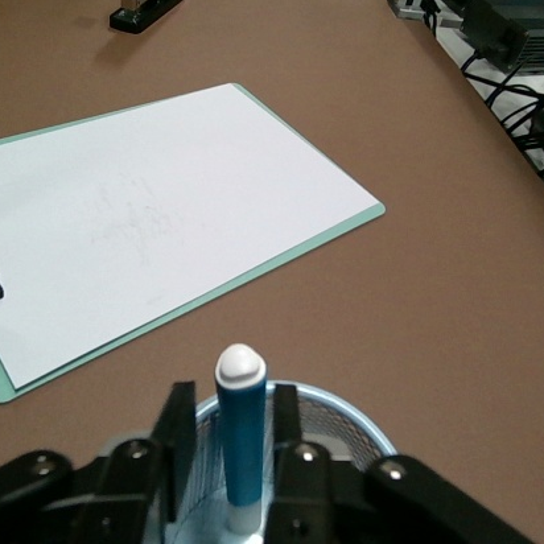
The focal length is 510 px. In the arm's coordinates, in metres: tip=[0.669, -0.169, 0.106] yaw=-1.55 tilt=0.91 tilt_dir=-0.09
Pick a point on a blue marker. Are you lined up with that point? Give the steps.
Blue marker: pixel (242, 432)
Where the gripper would land if it went straight down: (237, 415)
Gap right in the picture: about 0.001 m
Gap up in the picture: about -0.008 m
Picture right, in the arm's axes = (cos(yaw), sin(yaw)) = (cos(-1.55), sin(-1.55)) = (0.021, -1.000)
Picture up, in the arm's axes = (-sin(yaw), cos(yaw)) = (1.000, 0.021)
Move = gap right * picture right + gap up * picture up = 0.001 * (0.021, -1.000) + (-0.008) * (1.000, 0.021) = (-0.008, -0.001) m
New position = tip + move = (0.669, -0.169) + (-0.008, -0.001) = (0.661, -0.170) m
Distance to move = sqrt((-0.008)^2 + (-0.001)^2) = 0.008 m
Lined up (within 0.02 m)? 0.008 < 0.02, so yes
